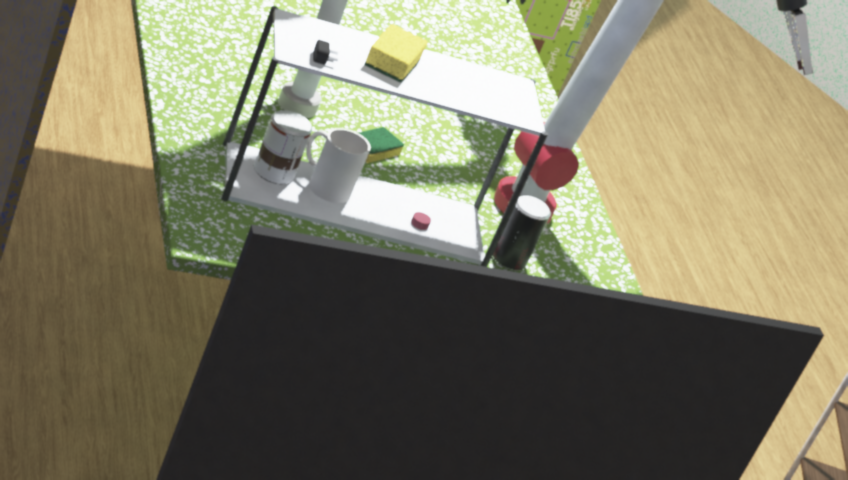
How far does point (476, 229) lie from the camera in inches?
138.81

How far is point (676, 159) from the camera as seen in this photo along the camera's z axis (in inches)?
217.99

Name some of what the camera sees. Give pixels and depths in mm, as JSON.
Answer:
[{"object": "cap", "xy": [421, 220], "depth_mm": 3455}, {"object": "can", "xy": [282, 147], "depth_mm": 3369}]

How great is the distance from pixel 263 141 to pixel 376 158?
28.4 centimetres

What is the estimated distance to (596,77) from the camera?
3.483 meters

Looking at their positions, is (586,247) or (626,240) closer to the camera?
(586,247)

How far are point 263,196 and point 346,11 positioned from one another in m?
0.803

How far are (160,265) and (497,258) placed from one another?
106.9cm

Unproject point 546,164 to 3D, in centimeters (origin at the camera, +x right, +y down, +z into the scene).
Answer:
(22.0, -13.6, 354.2)

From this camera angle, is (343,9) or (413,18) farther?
(413,18)

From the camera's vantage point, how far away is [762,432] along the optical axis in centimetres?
310.9

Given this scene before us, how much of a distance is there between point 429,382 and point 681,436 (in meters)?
0.439

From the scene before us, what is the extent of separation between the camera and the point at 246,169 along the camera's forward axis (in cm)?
341.9

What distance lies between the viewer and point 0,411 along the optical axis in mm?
3722

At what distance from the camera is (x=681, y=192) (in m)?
5.388

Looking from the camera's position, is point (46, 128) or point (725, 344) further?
point (46, 128)

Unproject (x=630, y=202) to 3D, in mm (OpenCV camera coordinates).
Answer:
(549, -100, 5242)

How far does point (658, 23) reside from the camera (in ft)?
20.519
